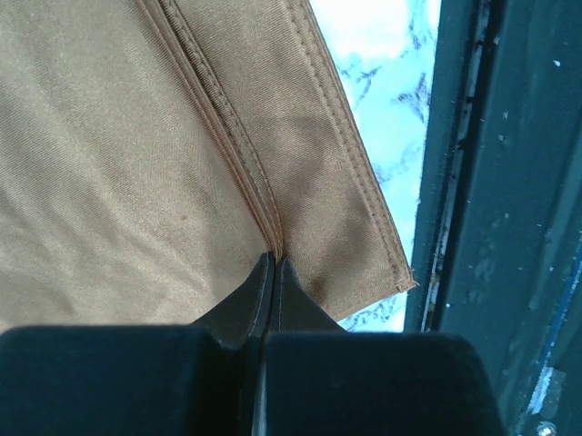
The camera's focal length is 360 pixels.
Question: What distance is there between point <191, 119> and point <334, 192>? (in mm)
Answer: approximately 60 millimetres

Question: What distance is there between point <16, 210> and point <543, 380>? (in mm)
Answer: approximately 267 millimetres

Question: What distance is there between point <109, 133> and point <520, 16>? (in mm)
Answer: approximately 154 millimetres

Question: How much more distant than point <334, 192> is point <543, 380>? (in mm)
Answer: approximately 54 millimetres

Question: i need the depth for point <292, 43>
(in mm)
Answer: approximately 119 millimetres

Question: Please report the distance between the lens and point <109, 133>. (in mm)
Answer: approximately 129 millimetres

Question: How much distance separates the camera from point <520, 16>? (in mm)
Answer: approximately 126 millimetres

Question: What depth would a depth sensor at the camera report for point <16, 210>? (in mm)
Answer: approximately 136 millimetres

